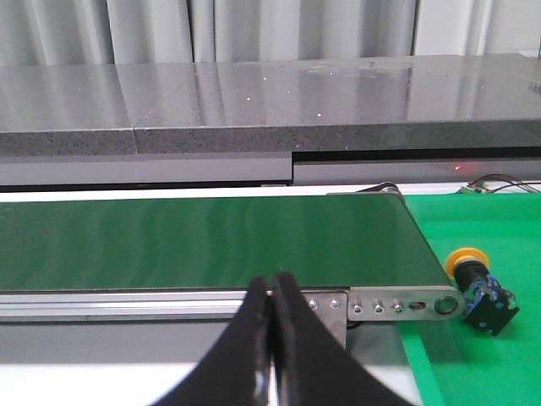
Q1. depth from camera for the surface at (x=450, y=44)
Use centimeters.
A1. 106 cm, roughly.

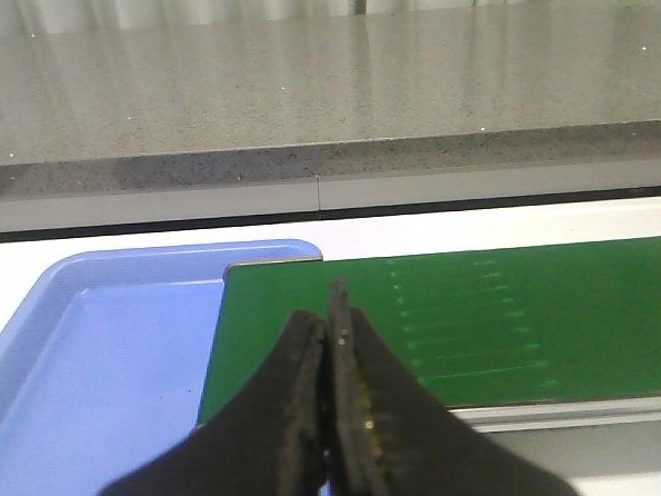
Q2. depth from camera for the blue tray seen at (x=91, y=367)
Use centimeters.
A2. 45 cm, roughly.

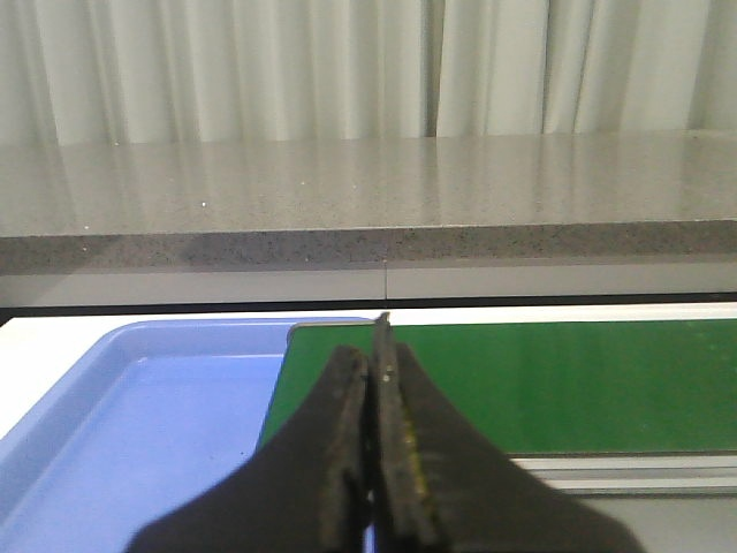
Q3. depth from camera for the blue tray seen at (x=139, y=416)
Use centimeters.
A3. 45 cm, roughly.

